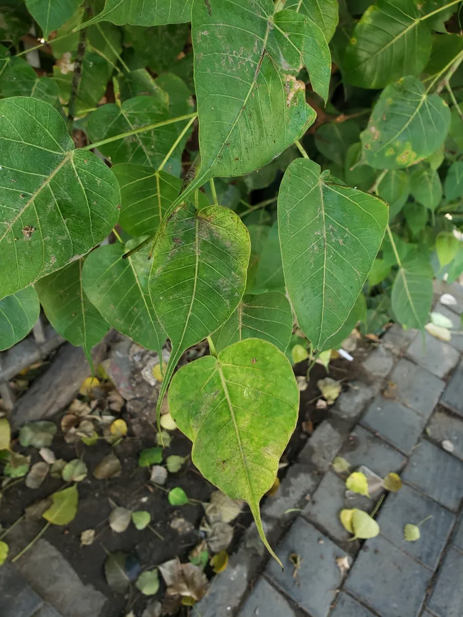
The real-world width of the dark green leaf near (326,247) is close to 8 cm.
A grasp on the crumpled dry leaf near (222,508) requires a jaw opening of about 6 cm.
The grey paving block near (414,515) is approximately 10 cm in width.
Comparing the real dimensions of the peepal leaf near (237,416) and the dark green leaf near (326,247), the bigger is the peepal leaf.
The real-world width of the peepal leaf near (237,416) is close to 9 cm.
